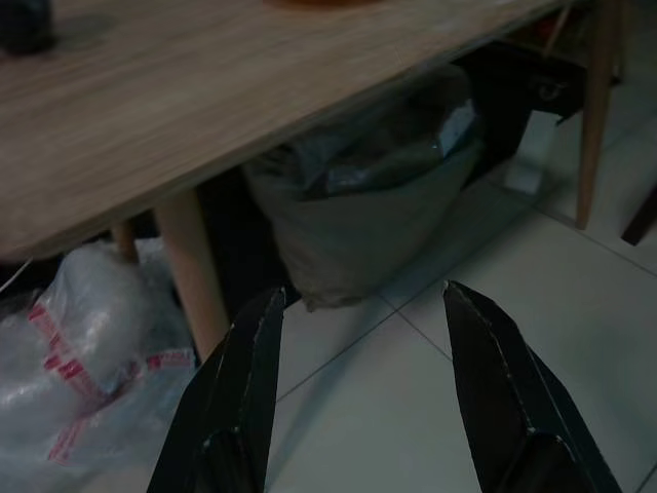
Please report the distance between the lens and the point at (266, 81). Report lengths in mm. 377mm
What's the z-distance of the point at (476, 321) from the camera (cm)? 8.9cm
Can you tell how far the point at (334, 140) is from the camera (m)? 0.795m
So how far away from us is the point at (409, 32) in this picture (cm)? 43.0cm
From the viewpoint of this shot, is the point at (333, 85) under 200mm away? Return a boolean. false
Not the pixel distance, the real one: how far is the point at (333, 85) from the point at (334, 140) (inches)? 17.1in
